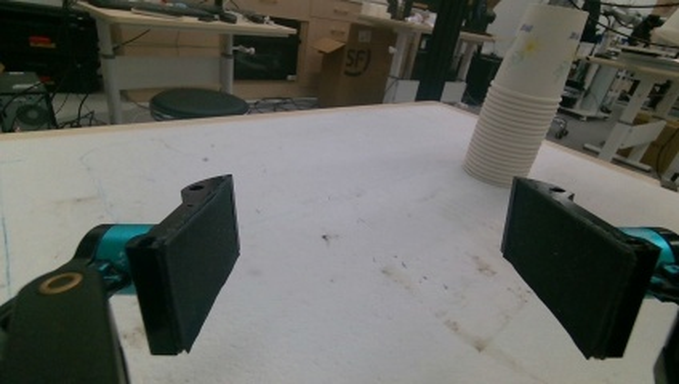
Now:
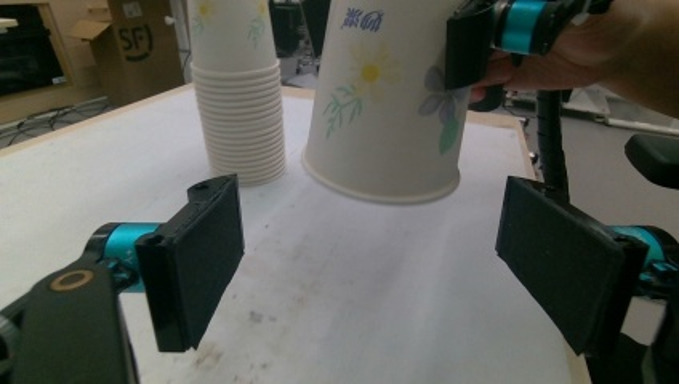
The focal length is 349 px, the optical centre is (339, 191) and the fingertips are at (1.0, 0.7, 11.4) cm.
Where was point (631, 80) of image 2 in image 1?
out of view
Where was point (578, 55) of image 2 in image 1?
out of view
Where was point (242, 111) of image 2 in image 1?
[519, 125]
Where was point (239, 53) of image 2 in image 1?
[539, 83]
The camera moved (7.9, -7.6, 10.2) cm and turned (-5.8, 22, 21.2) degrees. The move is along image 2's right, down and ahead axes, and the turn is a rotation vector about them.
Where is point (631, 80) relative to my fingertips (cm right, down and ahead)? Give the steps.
Match in image 1: out of view, so can't triangulate
Depth by eye ≈ 22.2 cm
Right of the camera ≈ 18.8 cm
Down from the camera ≈ -7.2 cm
Offset = (right, down, depth) − fingertips = (18.8, -7.2, 22.2) − (1.0, 0.7, 11.4) = (17.8, -7.9, 10.8) cm
Between the fingers? no
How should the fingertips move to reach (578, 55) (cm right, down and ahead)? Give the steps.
Match in image 1: out of view, so can't triangulate
Depth by eye ≈ 20.2 cm
Right of the camera ≈ 14.0 cm
Down from the camera ≈ -8.0 cm
Offset = (right, down, depth) − fingertips = (14.0, -8.0, 20.2) − (1.0, 0.7, 11.4) = (13.0, -8.7, 8.8) cm
Between the fingers? no
